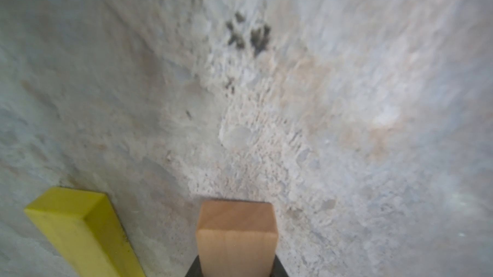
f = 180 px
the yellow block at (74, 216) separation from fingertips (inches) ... 2.9
